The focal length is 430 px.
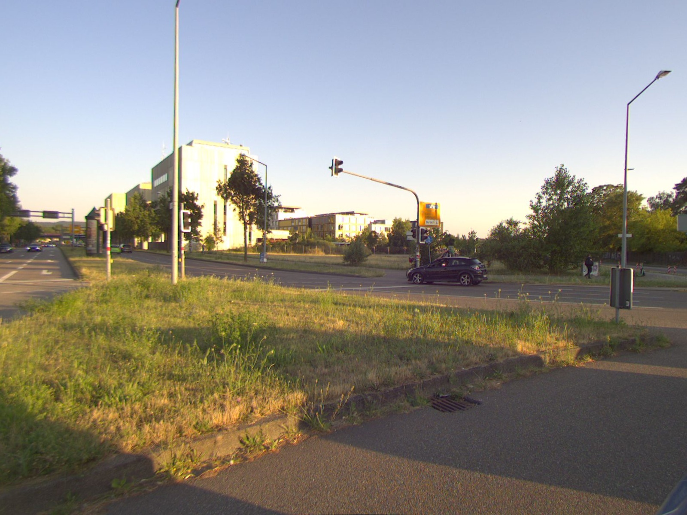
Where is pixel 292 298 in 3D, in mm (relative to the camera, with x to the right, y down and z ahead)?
(-1297, 1001, 11060)

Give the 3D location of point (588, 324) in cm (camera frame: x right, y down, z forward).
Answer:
(422, 110, 713)

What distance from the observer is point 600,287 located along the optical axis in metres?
19.5

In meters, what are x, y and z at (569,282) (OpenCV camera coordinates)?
(11.80, 1.25, 21.63)

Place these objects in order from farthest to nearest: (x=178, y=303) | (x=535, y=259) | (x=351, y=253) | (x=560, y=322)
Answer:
1. (x=351, y=253)
2. (x=535, y=259)
3. (x=178, y=303)
4. (x=560, y=322)

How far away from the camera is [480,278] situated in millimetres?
20352

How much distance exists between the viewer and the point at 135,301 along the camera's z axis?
10.3 meters

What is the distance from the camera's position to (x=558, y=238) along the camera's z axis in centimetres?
3096

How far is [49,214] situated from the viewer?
7463 cm

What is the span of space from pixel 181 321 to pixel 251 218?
120 ft

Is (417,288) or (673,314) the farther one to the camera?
(417,288)

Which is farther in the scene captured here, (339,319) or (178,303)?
(178,303)

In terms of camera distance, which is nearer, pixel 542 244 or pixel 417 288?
pixel 417 288

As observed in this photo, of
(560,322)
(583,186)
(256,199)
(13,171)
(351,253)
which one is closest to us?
(560,322)

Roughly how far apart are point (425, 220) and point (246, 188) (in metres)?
24.9

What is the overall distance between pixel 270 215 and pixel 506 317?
4013 centimetres

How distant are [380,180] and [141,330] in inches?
741

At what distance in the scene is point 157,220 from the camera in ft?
254

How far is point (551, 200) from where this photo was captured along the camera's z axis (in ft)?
102

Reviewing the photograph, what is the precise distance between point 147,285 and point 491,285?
1484 cm

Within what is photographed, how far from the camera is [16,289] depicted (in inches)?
635

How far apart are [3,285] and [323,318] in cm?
1663

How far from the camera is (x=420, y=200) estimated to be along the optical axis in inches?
1016
